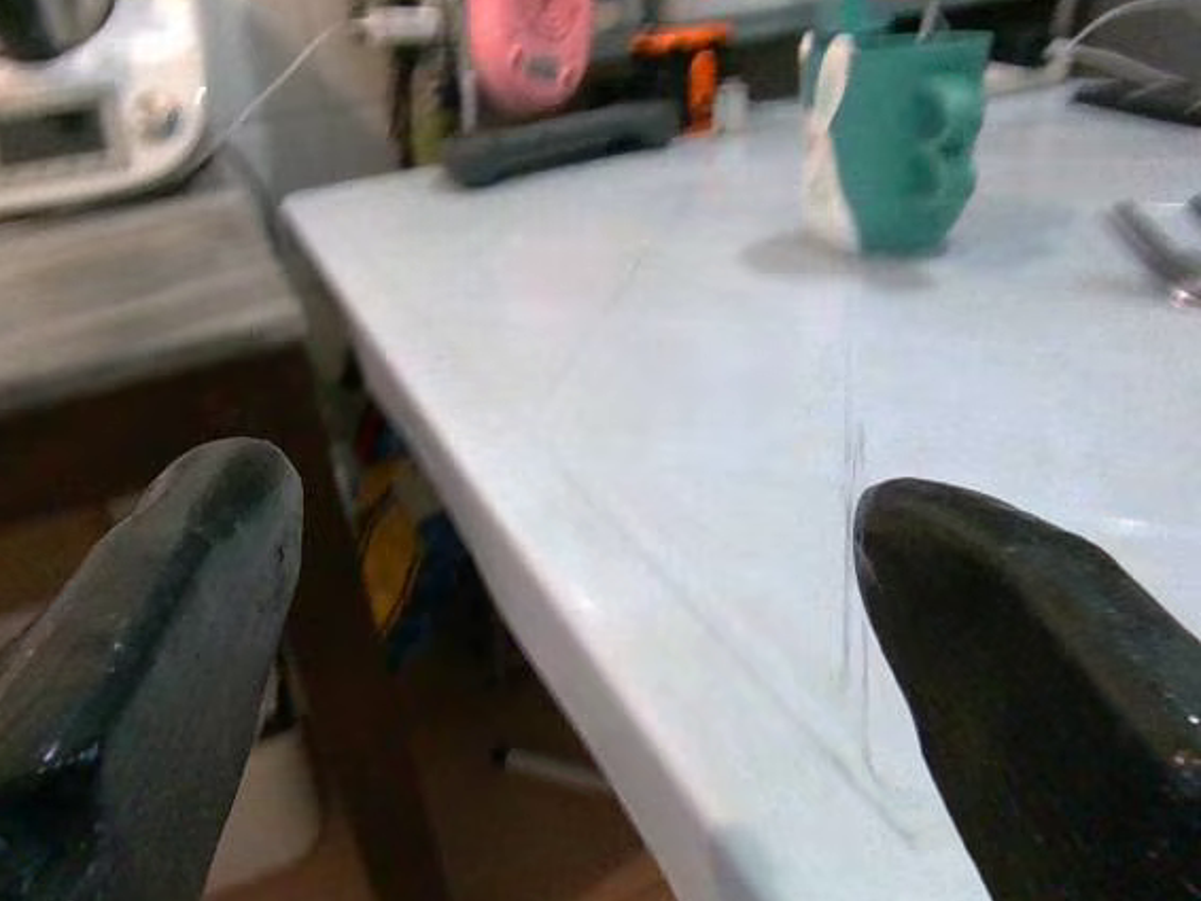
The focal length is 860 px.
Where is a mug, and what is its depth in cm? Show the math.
Location: (892, 98)
Endpoints: (807, 143), (975, 143)
Size in the image = 975 − 807 = 168 px
Actual size ≈ 7.6 cm
Depth = focal length × actual size ÷ size in the image = 860 × 7.6 ÷ 168 = 38.9 cm
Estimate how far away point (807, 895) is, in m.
0.146
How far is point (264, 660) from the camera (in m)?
0.091
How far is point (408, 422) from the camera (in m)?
0.363
